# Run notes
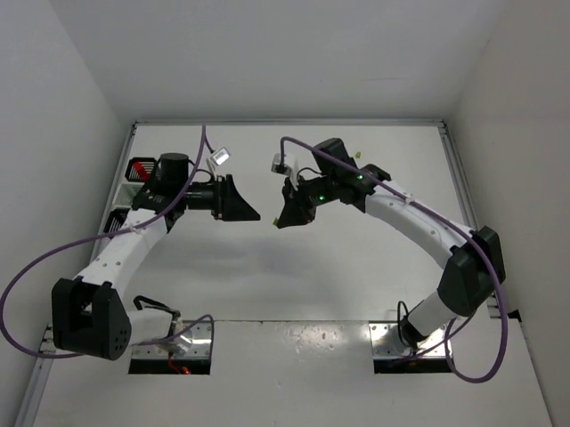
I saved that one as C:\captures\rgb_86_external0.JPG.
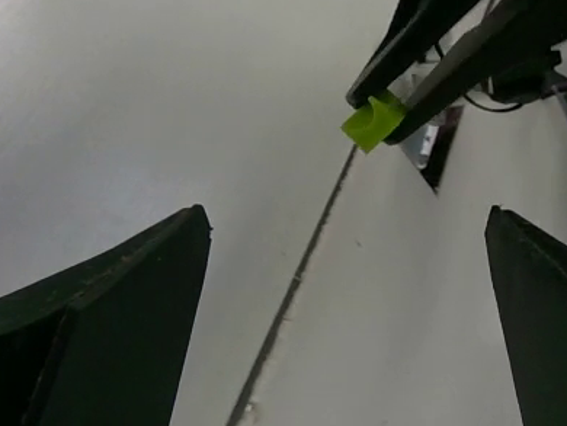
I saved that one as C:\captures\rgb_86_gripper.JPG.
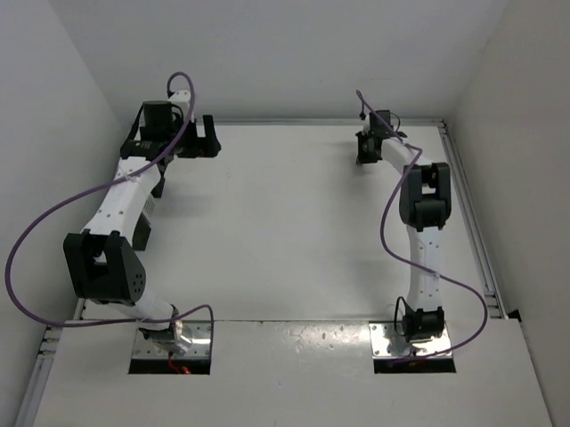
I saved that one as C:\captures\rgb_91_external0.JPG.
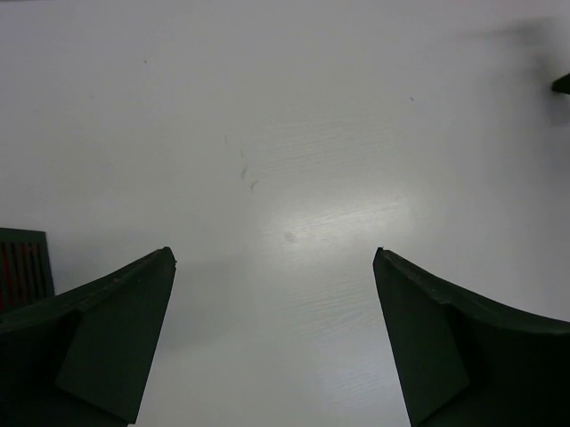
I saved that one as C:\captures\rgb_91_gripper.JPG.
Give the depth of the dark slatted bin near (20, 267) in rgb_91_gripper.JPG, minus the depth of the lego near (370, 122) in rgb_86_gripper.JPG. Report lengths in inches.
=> 3.7 inches
